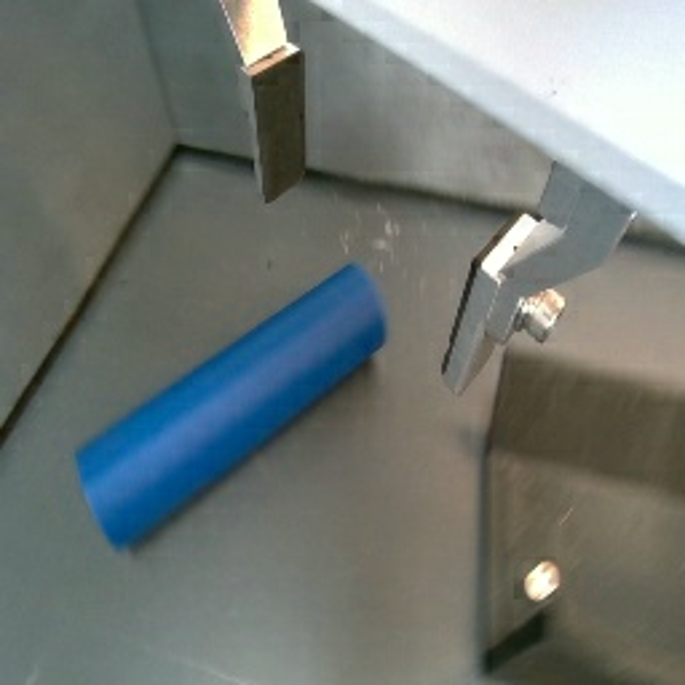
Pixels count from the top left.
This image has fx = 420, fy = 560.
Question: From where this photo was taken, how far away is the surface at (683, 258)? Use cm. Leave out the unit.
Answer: 28.4

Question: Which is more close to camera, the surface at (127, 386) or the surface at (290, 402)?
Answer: surface at (290, 402)

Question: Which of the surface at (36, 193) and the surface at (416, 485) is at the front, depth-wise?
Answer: surface at (416, 485)

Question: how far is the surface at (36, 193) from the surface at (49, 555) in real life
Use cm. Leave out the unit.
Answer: 15.8

